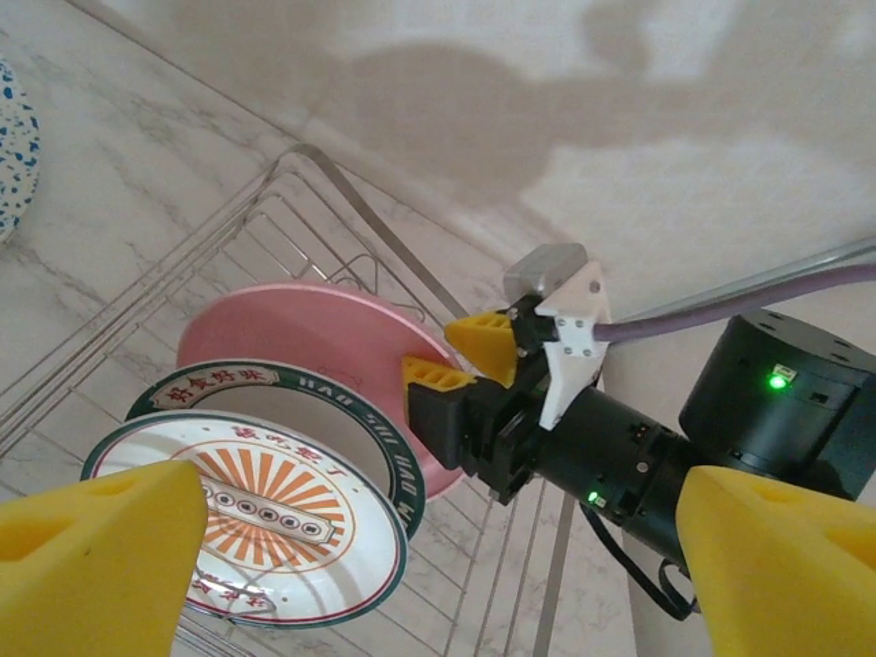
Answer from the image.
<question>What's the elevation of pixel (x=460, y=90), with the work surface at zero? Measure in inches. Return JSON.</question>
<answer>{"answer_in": 6.4}</answer>
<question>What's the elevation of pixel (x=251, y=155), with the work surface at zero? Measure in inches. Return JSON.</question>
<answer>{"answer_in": 0.0}</answer>
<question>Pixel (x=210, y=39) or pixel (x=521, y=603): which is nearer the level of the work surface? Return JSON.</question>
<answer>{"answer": "pixel (x=521, y=603)"}</answer>
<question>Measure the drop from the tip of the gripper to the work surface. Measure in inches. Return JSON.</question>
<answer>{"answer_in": 12.9}</answer>
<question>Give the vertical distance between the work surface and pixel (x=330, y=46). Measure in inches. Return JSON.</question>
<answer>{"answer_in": 4.5}</answer>
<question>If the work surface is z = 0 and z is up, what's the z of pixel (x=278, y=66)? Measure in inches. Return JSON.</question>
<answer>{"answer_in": 2.5}</answer>
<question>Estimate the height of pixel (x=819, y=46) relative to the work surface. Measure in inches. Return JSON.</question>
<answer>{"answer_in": 16.0}</answer>
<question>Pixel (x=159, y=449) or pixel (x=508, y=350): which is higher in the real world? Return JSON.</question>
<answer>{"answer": "pixel (x=508, y=350)"}</answer>
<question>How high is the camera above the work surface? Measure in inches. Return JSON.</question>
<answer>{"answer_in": 15.7}</answer>
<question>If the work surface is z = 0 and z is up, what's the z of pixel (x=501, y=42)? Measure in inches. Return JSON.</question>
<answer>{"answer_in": 8.7}</answer>
